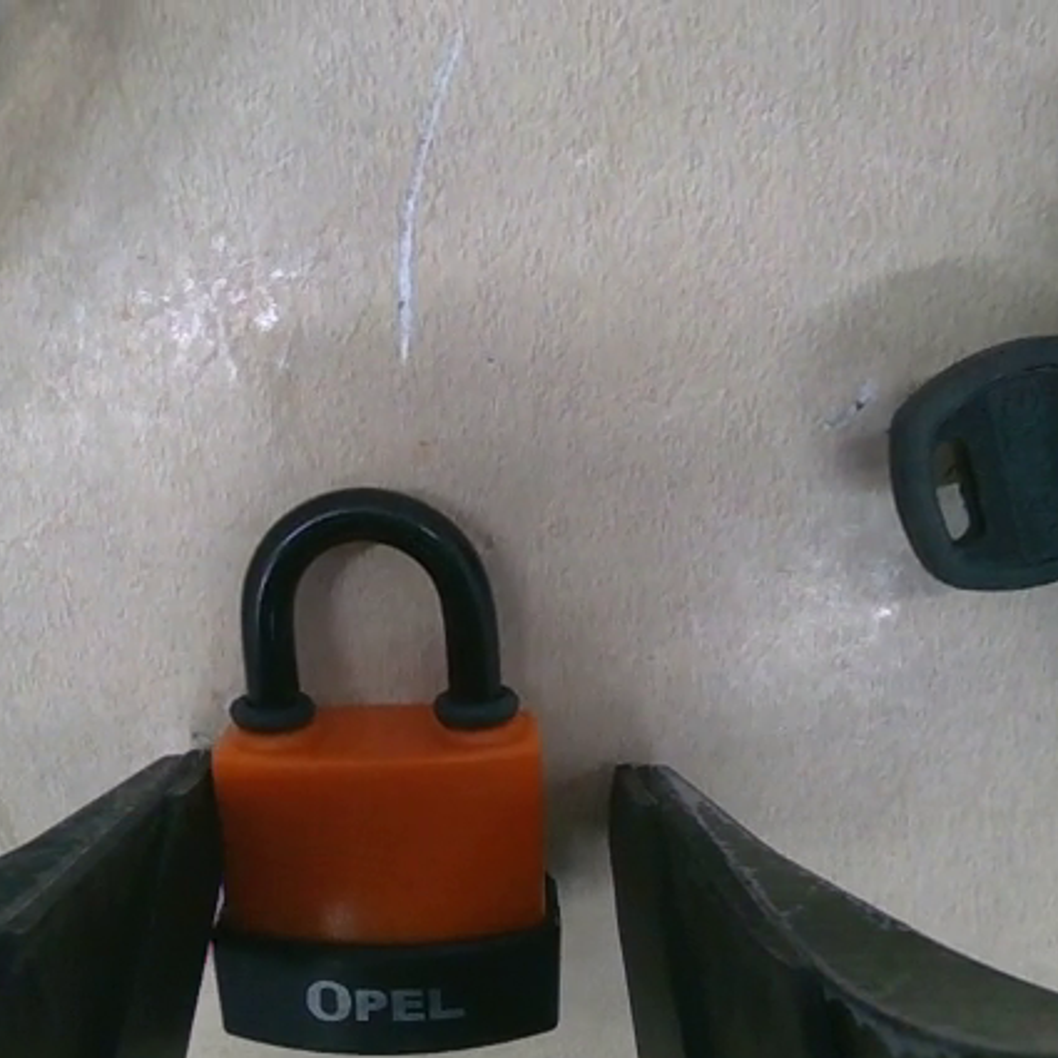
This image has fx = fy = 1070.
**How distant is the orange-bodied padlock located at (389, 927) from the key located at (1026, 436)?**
9.4 cm

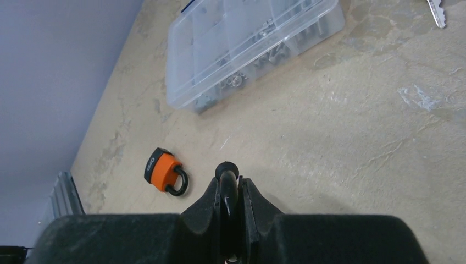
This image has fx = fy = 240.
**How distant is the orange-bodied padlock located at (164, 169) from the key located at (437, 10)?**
28.9 cm

